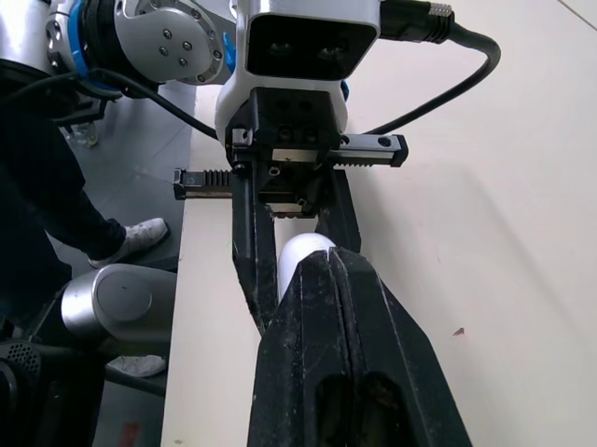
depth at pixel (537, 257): 8.5 inches.
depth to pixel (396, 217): 9.5 inches.
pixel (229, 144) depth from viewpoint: 5.8 inches.
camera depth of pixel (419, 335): 2.6 inches.
